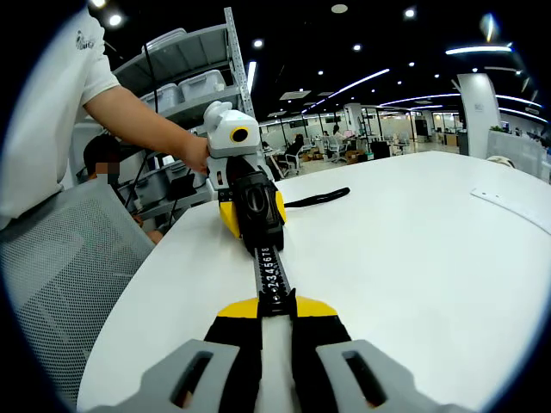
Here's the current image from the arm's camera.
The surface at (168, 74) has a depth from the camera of 39.7 inches.
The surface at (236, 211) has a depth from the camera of 8.9 inches.
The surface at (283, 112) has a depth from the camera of 208.6 inches.
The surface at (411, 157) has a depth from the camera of 22.5 inches.
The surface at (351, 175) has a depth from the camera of 17.9 inches.
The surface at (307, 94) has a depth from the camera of 183.6 inches.
